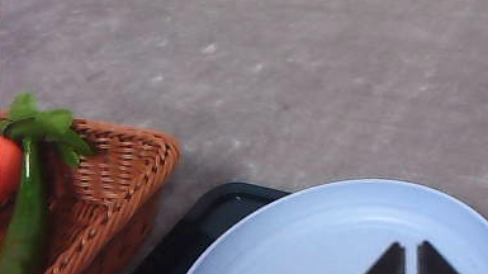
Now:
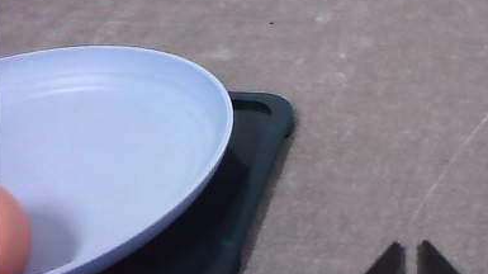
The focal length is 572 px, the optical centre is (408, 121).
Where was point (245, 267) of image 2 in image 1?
out of view
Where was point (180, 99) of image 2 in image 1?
[464, 248]
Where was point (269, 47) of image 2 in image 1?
out of view
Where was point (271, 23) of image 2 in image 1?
out of view
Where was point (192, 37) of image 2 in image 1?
[457, 153]
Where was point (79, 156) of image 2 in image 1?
out of view
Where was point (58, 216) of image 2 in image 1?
out of view
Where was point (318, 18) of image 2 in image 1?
out of view
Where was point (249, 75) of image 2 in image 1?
out of view
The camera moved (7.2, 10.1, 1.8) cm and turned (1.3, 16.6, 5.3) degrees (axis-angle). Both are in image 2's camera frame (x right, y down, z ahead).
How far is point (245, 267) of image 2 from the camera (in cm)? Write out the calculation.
Same point in image 1: out of view, so can't triangulate
Estimated depth ≈ 25.8 cm
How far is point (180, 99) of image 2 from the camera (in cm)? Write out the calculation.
Same point in image 1: (464, 248)
Lens distortion: small
Corrected for the turn = (464, 248) rotated by (-1.3, -16.6, -5.3) degrees = (309, 265)
Disparity in y = 265 - 99 = 166 px
Pixels from centre = 265 - 121 = 144 px
Depth = (focal length * move down - pixels from centre * move ahead) / disparity = (572 * 10.1 - 144 * 1.8) / 166 = (5777.2 - 259.2) / 166 = 5518 / 166 = 33.2 cm
